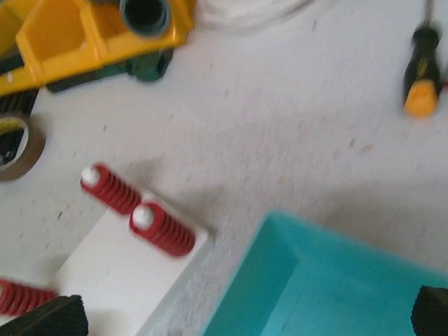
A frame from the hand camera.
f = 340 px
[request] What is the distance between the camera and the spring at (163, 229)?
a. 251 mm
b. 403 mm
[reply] a
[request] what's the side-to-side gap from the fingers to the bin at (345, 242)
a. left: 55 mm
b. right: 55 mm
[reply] b
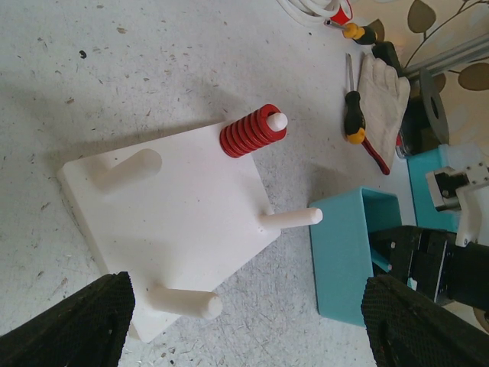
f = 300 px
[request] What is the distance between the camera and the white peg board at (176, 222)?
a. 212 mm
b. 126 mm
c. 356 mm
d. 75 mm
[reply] a
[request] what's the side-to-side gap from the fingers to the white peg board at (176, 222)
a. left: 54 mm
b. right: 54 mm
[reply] a
